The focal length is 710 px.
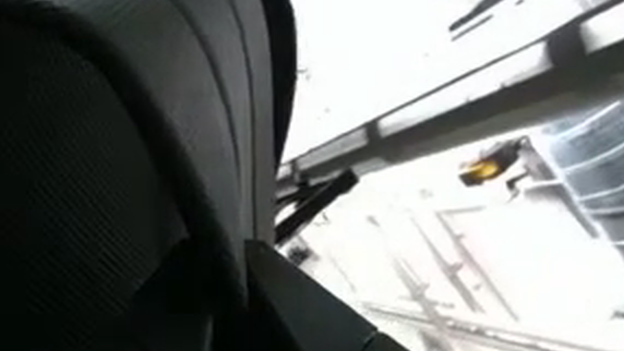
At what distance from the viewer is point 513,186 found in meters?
3.582

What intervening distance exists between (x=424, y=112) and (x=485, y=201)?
4.487ft

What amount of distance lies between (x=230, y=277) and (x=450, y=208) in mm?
3923

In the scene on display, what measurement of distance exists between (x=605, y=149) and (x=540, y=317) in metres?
1.448

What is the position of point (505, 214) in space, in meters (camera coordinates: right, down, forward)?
(0.914, 0.189, 3.711)

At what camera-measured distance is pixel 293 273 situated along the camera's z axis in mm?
91

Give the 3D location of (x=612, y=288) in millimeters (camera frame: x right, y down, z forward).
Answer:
(1284, 495, 3426)

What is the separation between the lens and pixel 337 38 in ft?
12.000

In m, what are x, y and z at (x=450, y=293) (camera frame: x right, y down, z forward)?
(0.759, 0.669, 4.283)

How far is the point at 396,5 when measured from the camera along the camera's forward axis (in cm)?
318.1

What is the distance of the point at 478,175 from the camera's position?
11.897ft

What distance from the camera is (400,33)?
3.215m

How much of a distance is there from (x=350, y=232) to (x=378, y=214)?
0.339m

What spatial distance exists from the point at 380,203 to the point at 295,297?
13.801 feet

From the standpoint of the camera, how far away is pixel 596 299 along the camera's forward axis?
353.9cm

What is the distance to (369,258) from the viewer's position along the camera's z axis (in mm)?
4537

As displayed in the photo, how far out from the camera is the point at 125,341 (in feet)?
0.225

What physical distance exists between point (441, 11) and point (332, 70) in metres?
1.044
